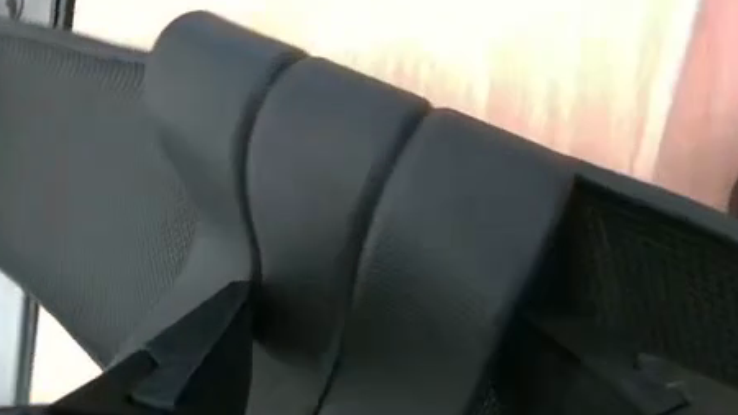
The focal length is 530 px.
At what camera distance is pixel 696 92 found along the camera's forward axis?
22.8 cm

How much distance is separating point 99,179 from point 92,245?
18mm

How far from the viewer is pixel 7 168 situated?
145mm

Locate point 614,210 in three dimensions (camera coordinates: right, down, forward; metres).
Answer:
(0.042, 0.001, 0.095)

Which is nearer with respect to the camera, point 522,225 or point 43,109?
point 522,225

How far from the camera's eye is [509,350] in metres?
0.095

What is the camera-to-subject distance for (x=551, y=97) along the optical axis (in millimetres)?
245

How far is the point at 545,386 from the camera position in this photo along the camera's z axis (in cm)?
8.5

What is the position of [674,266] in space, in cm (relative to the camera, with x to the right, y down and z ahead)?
(5.1, 1.0, 9.3)

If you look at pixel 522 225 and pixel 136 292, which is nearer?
pixel 522 225

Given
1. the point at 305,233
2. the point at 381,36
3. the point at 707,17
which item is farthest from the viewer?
the point at 381,36

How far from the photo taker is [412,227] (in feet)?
0.301

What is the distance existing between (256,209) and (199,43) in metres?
0.037

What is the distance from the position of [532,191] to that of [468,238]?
0.013 m

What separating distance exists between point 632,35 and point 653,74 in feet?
0.062

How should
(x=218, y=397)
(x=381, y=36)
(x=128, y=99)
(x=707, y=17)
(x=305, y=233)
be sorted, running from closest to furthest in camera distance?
(x=218, y=397) → (x=305, y=233) → (x=128, y=99) → (x=707, y=17) → (x=381, y=36)

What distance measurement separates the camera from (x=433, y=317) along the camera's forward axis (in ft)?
0.301

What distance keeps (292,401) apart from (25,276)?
0.096m

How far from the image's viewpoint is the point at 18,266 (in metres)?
0.147

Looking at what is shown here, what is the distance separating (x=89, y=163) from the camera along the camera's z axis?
13.5 cm

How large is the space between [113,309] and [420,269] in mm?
89

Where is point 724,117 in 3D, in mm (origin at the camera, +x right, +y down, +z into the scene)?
(140, -36, 222)

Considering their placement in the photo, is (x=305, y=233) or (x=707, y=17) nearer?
(x=305, y=233)
